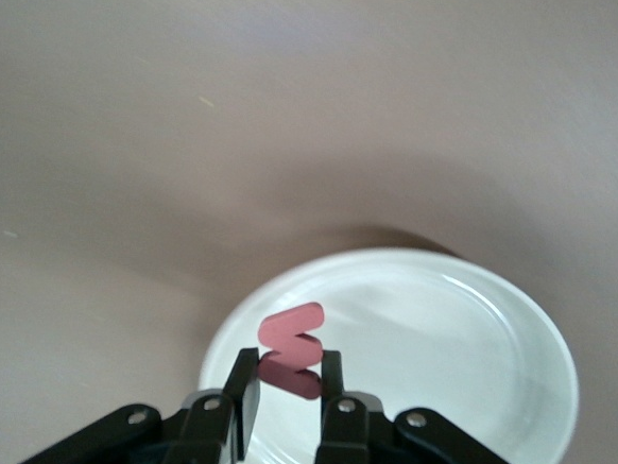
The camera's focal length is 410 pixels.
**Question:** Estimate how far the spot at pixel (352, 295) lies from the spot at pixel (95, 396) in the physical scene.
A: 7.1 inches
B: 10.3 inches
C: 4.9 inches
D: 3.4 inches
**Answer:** A

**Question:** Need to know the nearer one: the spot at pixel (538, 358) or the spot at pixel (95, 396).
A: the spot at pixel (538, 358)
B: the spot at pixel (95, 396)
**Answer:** A

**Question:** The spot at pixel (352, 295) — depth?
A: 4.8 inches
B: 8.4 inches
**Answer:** B

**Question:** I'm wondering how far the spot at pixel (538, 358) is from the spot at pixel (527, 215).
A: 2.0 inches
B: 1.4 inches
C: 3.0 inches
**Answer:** C

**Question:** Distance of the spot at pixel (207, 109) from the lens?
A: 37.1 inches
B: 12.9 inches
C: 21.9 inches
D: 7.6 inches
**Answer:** D

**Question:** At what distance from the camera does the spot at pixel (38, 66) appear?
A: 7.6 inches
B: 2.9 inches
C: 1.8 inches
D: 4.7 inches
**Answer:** A

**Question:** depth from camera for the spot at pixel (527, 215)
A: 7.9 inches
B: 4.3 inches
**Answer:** A

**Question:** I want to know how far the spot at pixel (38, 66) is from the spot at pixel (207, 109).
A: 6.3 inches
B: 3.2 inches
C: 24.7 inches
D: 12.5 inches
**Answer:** B

